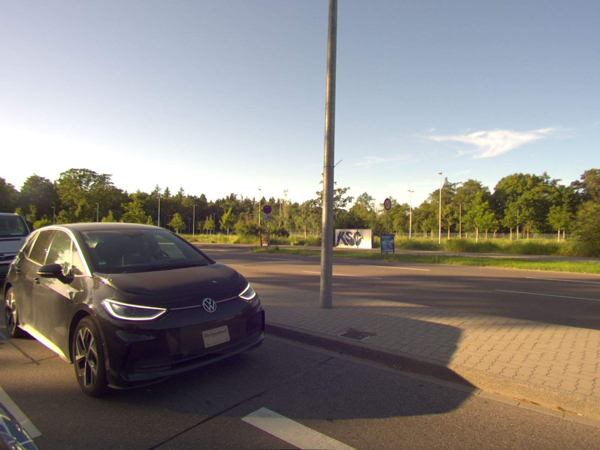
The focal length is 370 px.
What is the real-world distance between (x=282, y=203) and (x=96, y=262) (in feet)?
179

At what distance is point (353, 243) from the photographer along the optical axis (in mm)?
28594

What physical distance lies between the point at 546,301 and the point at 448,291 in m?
1.85

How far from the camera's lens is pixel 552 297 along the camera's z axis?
778 centimetres

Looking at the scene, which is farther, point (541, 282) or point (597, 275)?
point (597, 275)

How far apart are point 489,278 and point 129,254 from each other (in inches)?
398

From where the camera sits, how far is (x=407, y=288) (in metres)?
9.08

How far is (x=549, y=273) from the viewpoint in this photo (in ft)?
43.7

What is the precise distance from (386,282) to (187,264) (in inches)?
275

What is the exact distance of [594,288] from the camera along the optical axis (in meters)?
9.24

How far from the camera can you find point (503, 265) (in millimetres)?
15201

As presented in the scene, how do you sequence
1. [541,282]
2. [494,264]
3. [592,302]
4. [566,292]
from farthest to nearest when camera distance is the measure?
[494,264], [541,282], [566,292], [592,302]

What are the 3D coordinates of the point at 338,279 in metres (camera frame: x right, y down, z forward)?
(1.10, 1.50, 10.65)

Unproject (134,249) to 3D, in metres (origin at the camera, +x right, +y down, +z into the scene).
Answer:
(-2.32, 0.33, 5.18)

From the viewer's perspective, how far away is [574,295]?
8185 millimetres

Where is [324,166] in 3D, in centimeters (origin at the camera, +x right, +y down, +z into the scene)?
(40, -94, 618)

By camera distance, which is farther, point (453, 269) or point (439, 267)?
point (439, 267)

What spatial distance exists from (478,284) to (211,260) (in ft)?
26.1

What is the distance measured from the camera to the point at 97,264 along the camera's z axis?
150 inches

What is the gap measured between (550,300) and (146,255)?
298 inches

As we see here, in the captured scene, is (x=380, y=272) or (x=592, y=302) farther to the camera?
(x=380, y=272)

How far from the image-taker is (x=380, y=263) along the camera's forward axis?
17203mm

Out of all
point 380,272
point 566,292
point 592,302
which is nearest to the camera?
point 592,302
